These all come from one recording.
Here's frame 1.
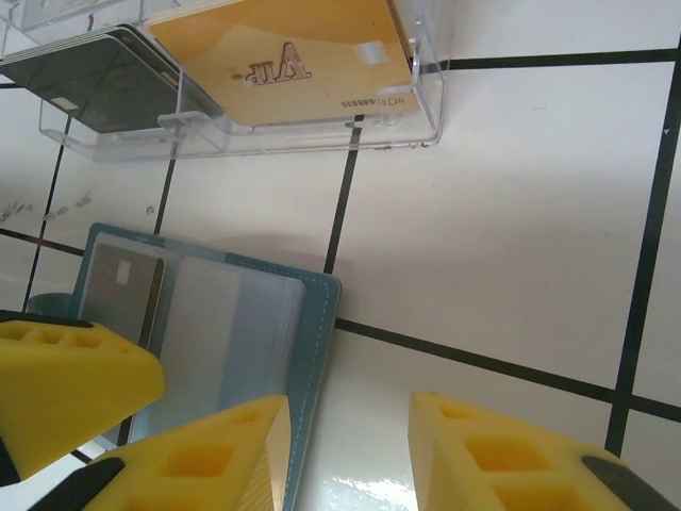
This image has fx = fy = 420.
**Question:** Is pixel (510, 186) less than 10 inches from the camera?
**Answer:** Yes

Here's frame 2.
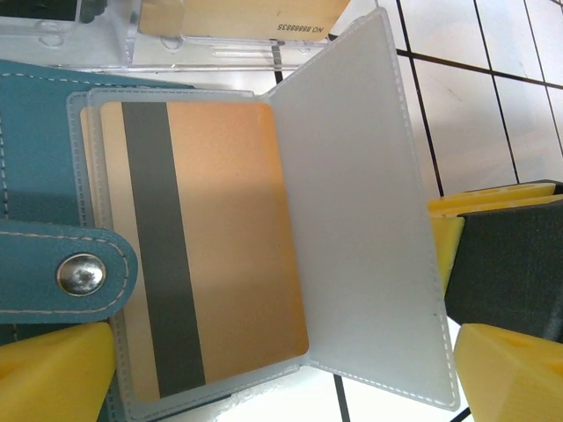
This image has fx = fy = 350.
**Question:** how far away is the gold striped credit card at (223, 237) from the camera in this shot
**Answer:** 4.4 inches

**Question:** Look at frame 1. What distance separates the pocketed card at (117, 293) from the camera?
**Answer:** 7.8 inches

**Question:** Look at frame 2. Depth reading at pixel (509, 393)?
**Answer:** 2.9 inches

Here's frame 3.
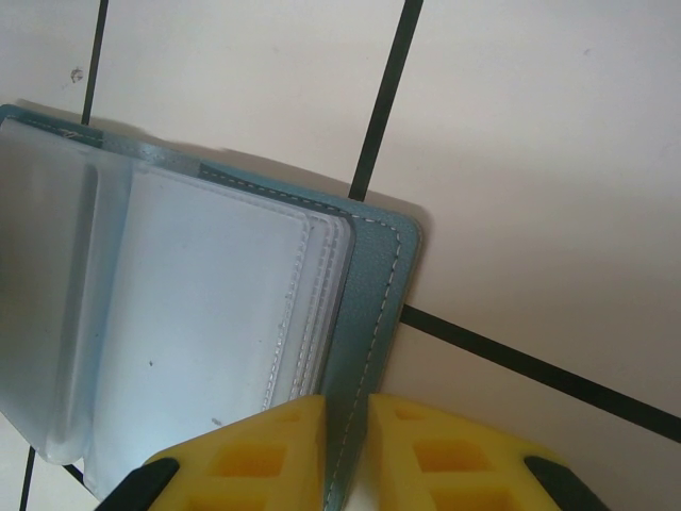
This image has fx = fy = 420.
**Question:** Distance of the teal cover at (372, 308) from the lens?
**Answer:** 3.5 inches

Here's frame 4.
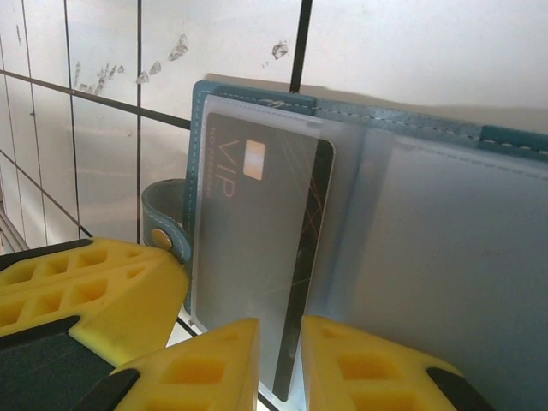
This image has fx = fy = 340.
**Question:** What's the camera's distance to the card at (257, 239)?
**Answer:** 4.2 inches

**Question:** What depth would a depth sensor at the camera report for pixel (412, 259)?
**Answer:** 2.9 inches

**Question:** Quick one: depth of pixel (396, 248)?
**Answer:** 3.0 inches

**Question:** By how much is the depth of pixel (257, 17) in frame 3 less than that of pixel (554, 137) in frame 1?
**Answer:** 1.2 inches

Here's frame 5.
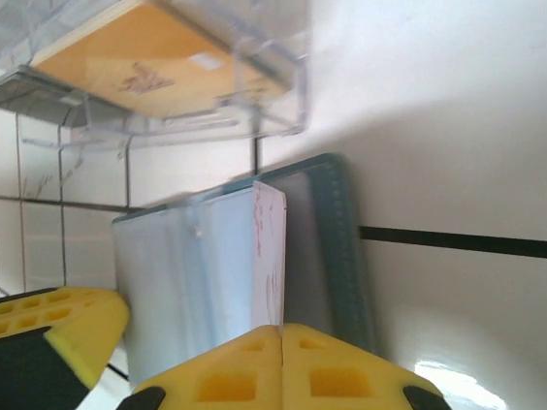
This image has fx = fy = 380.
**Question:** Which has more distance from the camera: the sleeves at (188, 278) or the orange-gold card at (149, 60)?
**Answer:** The sleeves

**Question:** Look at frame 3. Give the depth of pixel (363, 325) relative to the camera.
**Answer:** 3.5 inches

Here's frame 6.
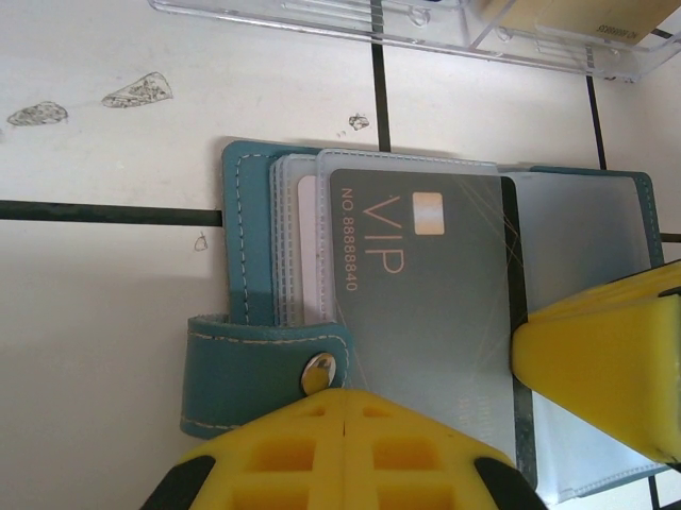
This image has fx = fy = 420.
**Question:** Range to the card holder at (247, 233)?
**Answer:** 3.8 inches

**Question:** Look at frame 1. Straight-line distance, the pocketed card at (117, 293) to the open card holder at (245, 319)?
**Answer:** 3.1 inches

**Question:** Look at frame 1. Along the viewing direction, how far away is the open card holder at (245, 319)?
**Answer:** 6.3 inches

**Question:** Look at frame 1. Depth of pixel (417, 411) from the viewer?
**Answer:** 3.2 inches

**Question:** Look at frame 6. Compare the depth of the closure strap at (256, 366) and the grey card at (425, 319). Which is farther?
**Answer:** The grey card

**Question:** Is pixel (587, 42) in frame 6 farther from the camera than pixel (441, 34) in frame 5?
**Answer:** Yes

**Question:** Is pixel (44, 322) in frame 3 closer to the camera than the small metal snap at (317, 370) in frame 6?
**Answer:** No

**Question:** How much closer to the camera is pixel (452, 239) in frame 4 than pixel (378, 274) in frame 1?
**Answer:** 3.4 inches

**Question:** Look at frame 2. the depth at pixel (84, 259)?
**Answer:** 3.1 inches

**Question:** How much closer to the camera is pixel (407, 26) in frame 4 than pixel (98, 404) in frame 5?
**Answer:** 7.0 inches

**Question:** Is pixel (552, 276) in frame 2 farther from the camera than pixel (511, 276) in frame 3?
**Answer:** Yes

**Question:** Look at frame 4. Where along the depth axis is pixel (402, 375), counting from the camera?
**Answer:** 2.4 inches

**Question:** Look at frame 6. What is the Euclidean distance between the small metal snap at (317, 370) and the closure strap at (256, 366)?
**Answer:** 0.5 inches

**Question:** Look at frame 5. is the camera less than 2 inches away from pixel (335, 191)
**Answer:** No

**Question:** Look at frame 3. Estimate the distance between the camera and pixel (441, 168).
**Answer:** 3.2 inches

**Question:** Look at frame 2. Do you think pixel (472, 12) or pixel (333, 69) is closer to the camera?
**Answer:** Pixel (333, 69)

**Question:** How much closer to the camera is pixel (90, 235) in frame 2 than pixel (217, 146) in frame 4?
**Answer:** 1.4 inches

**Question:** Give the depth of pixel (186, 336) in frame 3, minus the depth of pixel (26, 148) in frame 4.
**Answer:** -9.5 inches

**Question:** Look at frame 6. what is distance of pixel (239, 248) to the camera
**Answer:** 3.7 inches

